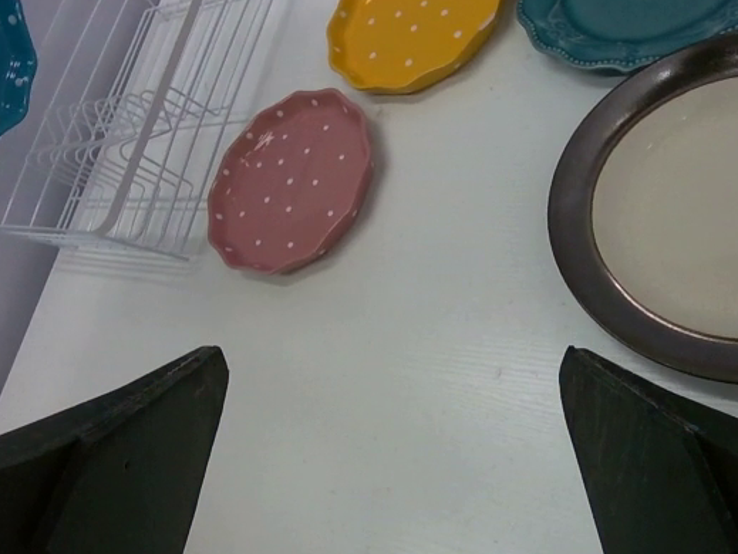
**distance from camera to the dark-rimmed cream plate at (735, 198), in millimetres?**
333

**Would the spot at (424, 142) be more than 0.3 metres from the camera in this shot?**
yes

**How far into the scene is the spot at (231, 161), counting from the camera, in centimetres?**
59.0

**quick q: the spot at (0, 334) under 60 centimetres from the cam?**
no

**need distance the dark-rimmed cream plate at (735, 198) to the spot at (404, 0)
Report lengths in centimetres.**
36.5

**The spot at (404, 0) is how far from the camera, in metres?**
0.549

